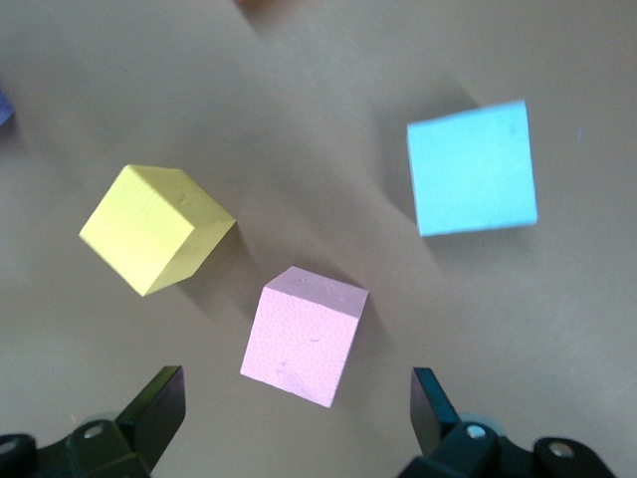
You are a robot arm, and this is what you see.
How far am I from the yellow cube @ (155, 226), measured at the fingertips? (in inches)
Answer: I estimate 5.5 in.
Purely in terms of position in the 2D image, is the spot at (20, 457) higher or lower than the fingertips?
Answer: The spot at (20, 457) is lower in the 2D image.
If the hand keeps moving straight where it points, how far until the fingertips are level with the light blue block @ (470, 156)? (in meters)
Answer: Estimated 0.048 m.
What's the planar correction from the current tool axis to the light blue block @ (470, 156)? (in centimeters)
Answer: It's 8.8 cm to the right and 10.4 cm up.
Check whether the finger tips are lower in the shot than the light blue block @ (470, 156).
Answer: Yes.
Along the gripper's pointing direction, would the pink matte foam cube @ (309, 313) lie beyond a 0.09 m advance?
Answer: No.
